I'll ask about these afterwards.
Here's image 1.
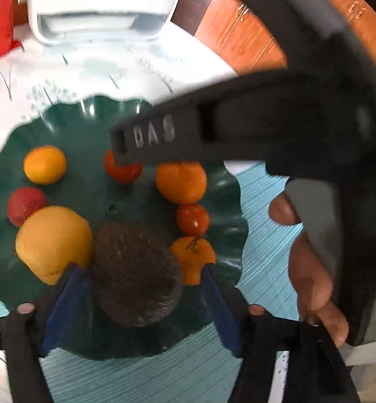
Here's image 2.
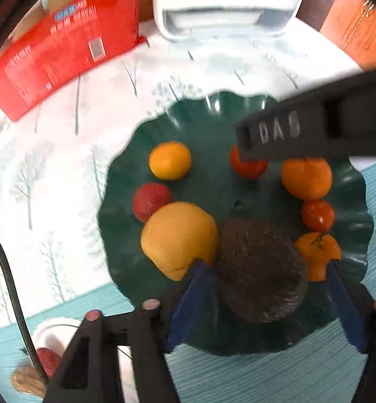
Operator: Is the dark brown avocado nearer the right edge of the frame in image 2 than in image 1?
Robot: yes
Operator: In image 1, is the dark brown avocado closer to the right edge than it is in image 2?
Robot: no
